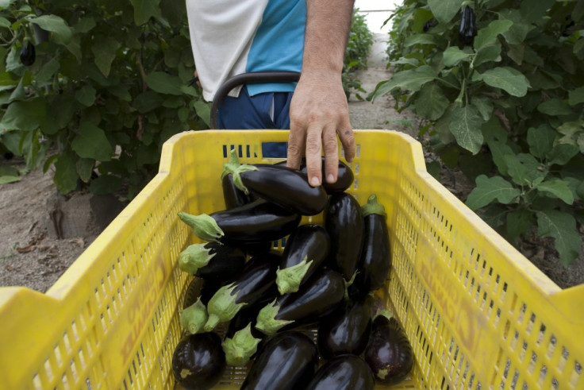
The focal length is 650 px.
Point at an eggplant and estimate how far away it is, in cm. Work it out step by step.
Location: (243, 223)
Opposite edges: (182, 220), (299, 222)
Apparent span = sqrt((299 - 182)^2 + (222 - 220)^2) = 117 px
Actual span ≈ 18.7 cm
Depth = focal length * actual span / apparent span = 650 * 18.7 / 117 = 103.9 cm
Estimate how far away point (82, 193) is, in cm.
193.9
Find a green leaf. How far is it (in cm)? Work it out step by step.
Location: (406, 80)
Opposite edges: (373, 92), (435, 71)
Apparent span = sqrt((435 - 373)^2 + (92 - 71)^2) = 65 px
Actual span ≈ 15.9 cm
Depth = focal length * actual span / apparent span = 650 * 15.9 / 65 = 159.0 cm
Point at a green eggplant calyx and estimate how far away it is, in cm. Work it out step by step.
Location: (222, 306)
Opposite edges: (206, 331), (235, 284)
Apparent span = sqrt((235 - 206)^2 + (331 - 284)^2) = 55 px
Actual span ≈ 8.2 cm
Depth = focal length * actual span / apparent span = 650 * 8.2 / 55 = 96.9 cm
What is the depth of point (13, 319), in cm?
62.6
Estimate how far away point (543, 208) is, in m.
1.471
